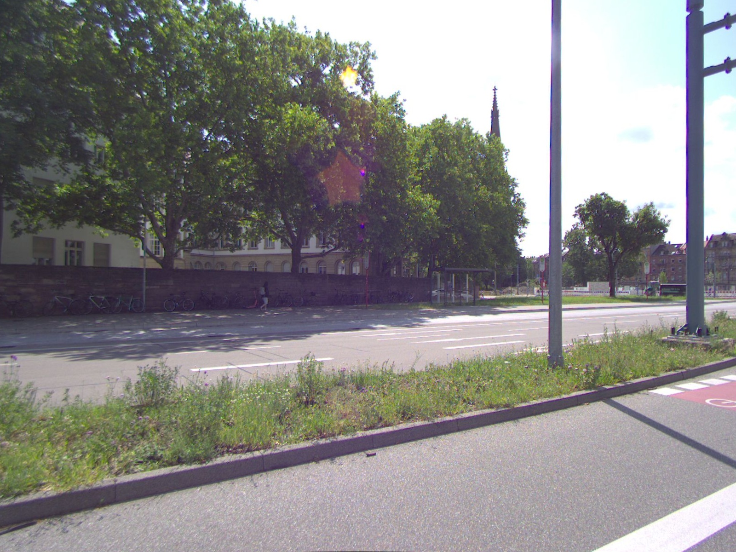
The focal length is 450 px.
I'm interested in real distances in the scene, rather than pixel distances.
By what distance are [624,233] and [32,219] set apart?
168 feet

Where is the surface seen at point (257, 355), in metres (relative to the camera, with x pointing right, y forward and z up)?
(-2.44, 9.92, -1.68)

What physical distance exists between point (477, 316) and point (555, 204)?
17026 mm

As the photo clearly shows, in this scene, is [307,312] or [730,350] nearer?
[730,350]

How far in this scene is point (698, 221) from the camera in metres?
10.3

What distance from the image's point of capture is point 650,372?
681cm

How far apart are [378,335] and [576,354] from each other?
666cm

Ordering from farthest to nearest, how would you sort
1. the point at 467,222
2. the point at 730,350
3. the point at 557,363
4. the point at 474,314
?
the point at 467,222 → the point at 474,314 → the point at 730,350 → the point at 557,363

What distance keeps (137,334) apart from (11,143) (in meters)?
8.16

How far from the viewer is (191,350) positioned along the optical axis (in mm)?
10825

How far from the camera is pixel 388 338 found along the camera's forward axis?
518 inches

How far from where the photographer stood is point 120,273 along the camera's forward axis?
2245 cm

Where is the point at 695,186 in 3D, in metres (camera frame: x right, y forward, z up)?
(7.29, 10.21, 1.91)

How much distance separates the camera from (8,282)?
63.5 feet

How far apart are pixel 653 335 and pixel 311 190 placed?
58.3 ft

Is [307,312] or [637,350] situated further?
[307,312]

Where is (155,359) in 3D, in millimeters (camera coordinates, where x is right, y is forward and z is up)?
(-4401, 9313, -1663)

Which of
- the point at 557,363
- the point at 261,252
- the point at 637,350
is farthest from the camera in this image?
the point at 261,252

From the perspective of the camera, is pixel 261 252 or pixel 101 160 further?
pixel 261 252

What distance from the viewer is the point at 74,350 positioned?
11.0 meters

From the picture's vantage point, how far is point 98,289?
21709 millimetres

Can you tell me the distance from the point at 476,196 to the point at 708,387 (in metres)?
36.4

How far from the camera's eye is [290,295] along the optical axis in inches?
1189
